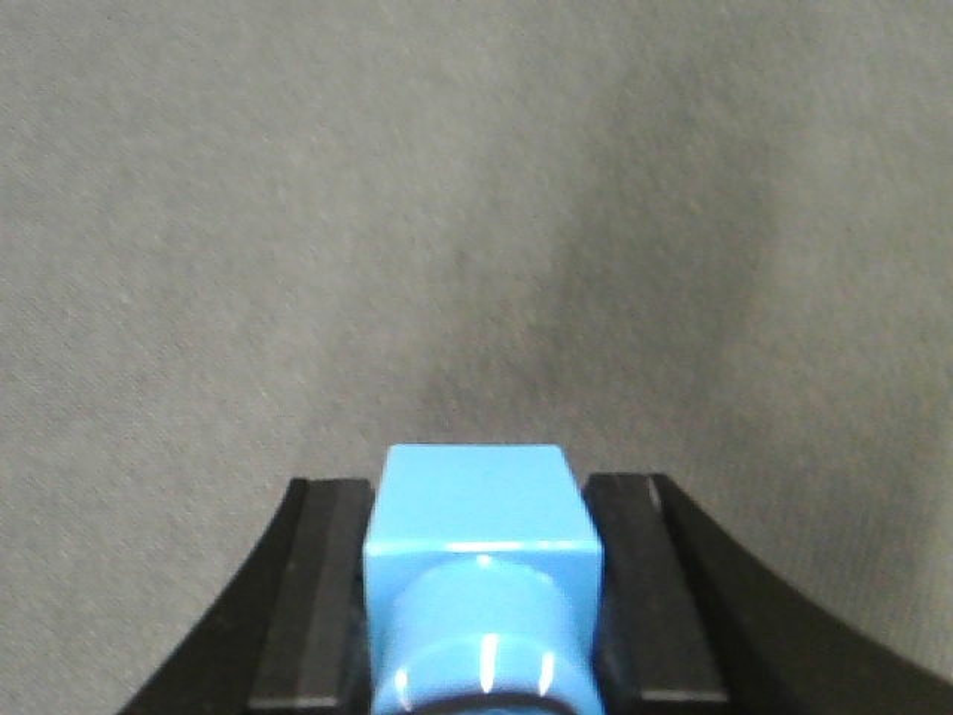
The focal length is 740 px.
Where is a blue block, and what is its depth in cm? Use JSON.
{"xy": [477, 516], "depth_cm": 9.4}
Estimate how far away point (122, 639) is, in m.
0.226
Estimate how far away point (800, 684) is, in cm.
6.6
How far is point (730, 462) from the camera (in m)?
0.218
